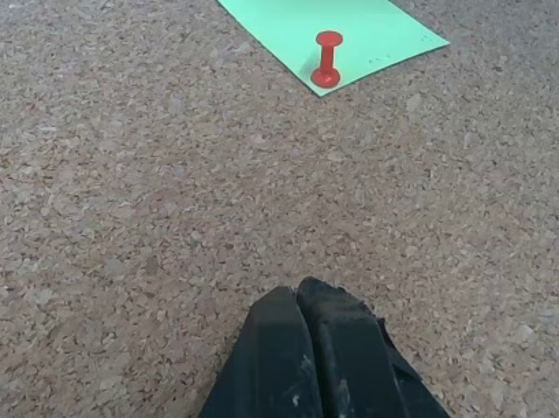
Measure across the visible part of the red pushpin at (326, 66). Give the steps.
Physical size ≈ 1.5 cm
Endpoints: (325, 88), (329, 30)
Size in pixels = √((329 - 325)² + (88 - 30)²) = 58 px
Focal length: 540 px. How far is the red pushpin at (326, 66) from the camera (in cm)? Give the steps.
Distance = focal length · physical size / size in pixels = 540 · 1.5 / 58 = 14.0 cm
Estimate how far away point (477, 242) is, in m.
0.120
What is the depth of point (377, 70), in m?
0.151
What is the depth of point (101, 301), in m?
0.102
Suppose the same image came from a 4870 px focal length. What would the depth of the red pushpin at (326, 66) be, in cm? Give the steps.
Distance = focal length · physical size / size in pixels = 4870 · 1.5 / 58 = 125.9 cm
